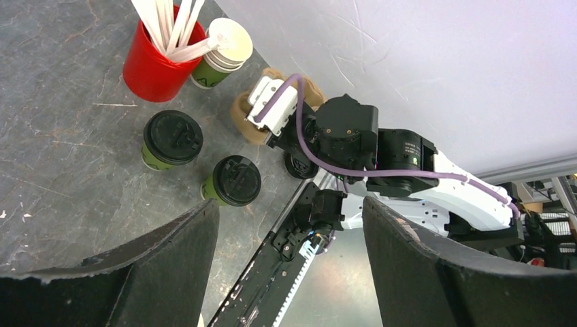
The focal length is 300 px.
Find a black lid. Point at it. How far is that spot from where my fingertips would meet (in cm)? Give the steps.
Where the fingertips would meet: pixel (289, 201), depth ≈ 14.9 cm
Black lid: pixel (173, 132), depth ≈ 45.9 cm
Ahead = object depth - fingertip depth = 45.9 - 14.9 = 31.0 cm
Right of the fingertips ≈ -18.6 cm
Down from the fingertips ≈ -6.8 cm
Straight-line distance = √(ahead² + right² + down²) = √(31.0² + (-18.6)² + (-6.8)²) = 36.8 cm
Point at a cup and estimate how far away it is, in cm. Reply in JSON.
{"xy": [155, 76], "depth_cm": 49.2}
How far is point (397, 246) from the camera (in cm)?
9.7
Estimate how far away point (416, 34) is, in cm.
60.2
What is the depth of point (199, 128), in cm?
48.8
